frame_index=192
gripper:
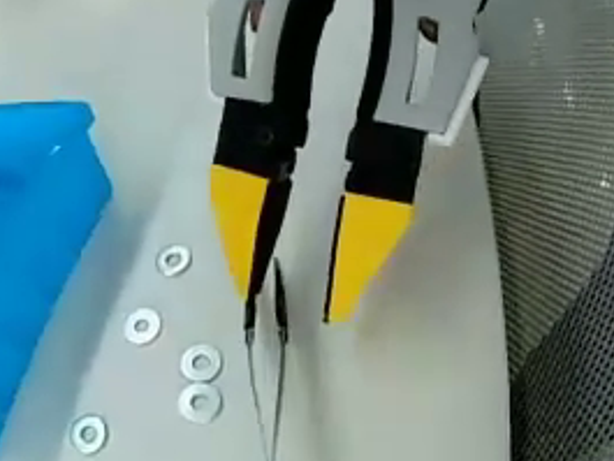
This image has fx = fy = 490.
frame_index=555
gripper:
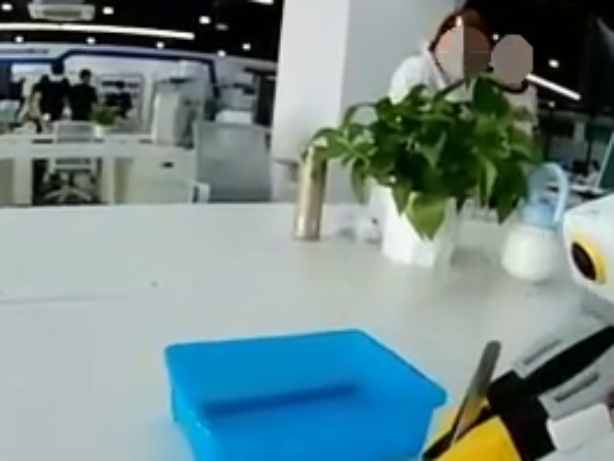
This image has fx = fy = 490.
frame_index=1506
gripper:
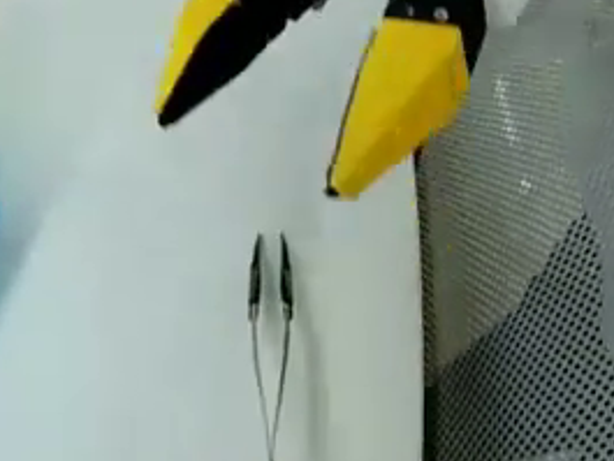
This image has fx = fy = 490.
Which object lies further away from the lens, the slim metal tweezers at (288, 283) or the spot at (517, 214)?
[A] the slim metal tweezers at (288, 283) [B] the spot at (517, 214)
[B] the spot at (517, 214)

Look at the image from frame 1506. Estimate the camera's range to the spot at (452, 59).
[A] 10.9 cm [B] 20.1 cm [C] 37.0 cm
[A] 10.9 cm

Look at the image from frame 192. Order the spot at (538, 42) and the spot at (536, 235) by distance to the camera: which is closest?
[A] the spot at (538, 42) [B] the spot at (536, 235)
[B] the spot at (536, 235)

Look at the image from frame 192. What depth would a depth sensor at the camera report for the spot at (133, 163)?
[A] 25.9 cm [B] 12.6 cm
[A] 25.9 cm

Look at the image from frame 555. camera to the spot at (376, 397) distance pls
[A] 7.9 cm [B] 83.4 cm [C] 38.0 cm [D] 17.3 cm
[C] 38.0 cm

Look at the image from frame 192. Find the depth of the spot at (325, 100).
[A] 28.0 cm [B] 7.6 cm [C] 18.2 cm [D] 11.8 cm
[A] 28.0 cm

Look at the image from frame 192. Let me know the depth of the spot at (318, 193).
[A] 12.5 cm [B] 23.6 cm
[B] 23.6 cm

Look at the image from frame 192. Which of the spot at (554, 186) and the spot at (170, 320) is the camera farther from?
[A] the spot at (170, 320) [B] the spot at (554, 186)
[B] the spot at (554, 186)

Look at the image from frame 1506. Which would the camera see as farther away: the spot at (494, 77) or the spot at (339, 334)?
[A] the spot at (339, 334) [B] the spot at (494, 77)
[B] the spot at (494, 77)

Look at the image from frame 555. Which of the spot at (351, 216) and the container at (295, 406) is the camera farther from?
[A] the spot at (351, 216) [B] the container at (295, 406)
[A] the spot at (351, 216)

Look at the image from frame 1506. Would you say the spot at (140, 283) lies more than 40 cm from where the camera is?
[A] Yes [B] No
[B] No

